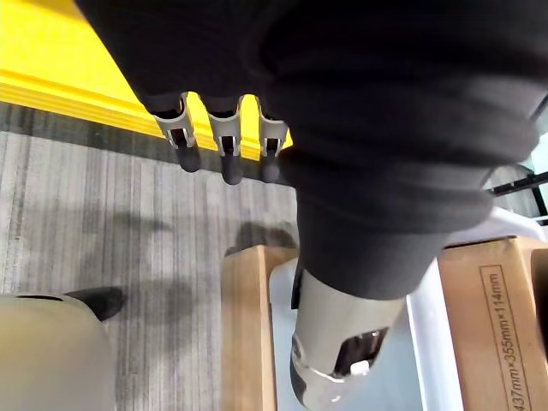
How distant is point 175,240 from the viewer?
595 millimetres

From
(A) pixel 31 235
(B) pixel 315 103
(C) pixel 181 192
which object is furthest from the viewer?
(C) pixel 181 192

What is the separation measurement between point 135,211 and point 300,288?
576 mm

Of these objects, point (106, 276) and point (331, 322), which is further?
point (106, 276)

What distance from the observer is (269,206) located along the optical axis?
75.5cm

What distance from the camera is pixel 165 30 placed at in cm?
5.2

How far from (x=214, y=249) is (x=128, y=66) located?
23.57 inches

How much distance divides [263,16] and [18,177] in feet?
2.152

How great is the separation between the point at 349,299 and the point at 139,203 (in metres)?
0.607

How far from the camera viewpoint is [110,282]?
0.519 m

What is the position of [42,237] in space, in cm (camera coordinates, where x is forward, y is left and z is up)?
(48.2, 44.0, -4.2)

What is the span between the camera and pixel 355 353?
83 mm

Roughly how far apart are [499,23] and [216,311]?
648 mm

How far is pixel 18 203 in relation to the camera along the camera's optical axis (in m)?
0.475

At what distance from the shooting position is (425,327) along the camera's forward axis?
234mm

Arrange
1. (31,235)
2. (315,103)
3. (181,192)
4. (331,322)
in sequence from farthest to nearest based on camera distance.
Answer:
1. (181,192)
2. (31,235)
3. (331,322)
4. (315,103)

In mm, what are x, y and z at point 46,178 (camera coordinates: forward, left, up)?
(505, 454, 71)

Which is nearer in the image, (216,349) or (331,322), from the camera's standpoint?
(331,322)

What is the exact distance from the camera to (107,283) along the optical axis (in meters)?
0.516

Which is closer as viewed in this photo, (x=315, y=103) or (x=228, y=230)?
(x=315, y=103)

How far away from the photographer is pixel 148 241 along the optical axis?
0.567 metres

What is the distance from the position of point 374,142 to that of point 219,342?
0.645 m

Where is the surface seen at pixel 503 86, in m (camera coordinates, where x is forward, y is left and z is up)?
(0.040, -0.035, 0.020)
